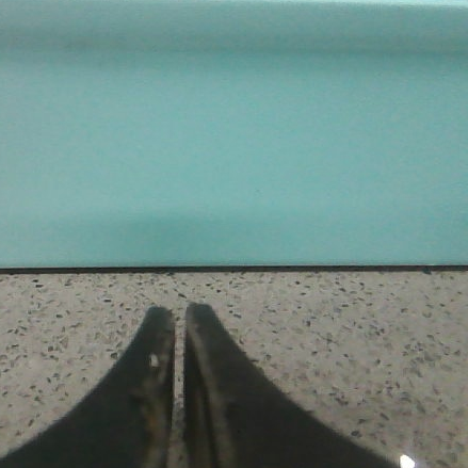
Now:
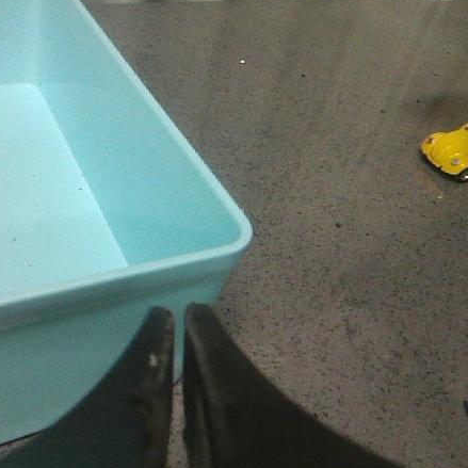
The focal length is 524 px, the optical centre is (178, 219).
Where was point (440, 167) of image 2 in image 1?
out of view
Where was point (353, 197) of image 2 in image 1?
out of view
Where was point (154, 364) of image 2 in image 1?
on the gripper
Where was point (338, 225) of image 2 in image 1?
out of view
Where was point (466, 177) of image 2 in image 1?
out of view
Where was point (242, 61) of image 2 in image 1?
out of view
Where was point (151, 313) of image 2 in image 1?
on the gripper
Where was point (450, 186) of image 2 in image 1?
out of view
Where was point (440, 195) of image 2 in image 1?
out of view
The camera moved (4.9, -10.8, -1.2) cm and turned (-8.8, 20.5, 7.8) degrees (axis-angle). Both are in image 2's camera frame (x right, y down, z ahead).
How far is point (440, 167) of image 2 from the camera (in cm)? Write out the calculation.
Match in image 1: out of view, so can't triangulate
Depth ≈ 44.9 cm
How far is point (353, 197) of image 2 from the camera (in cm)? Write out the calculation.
Match in image 1: out of view, so can't triangulate
Depth ≈ 39.9 cm
